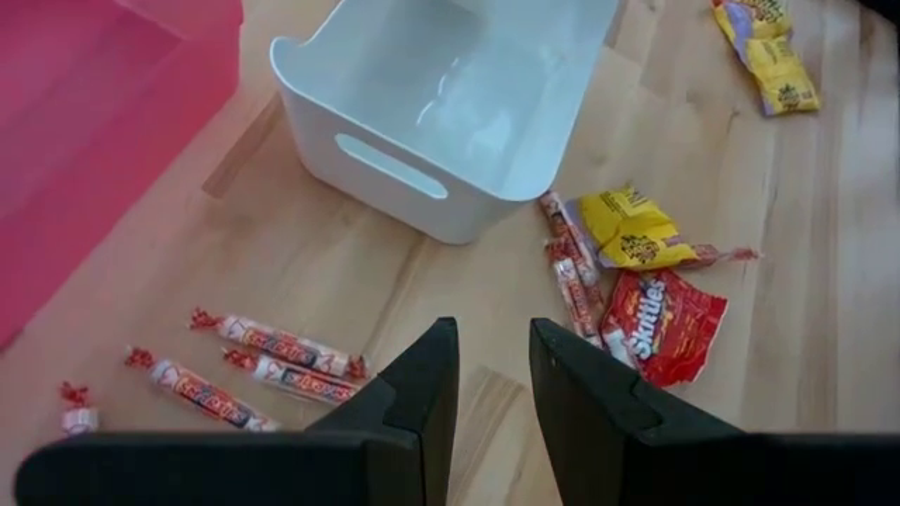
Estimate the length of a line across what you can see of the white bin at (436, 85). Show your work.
Actual size: about 13.7 cm
Edges: (290, 122), (574, 122)
Size in the image = 574 - 290 = 284 px
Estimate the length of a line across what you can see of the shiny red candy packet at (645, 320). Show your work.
Actual size: about 7.2 cm
Edges: (609, 305), (709, 347)
Size in the image = sqrt((709 - 609)^2 + (347 - 305)^2) = 108 px
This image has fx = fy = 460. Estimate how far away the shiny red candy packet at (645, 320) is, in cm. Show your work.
Distance from the camera = focal length * actual size / size in the image = 460 * 7.2 / 108 = 30.7 cm
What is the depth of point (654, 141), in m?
0.351
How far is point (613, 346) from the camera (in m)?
0.270
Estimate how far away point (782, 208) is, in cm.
36.5
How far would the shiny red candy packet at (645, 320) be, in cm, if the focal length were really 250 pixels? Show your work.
Distance from the camera = focal length * actual size / size in the image = 250 * 7.2 / 108 = 16.7 cm
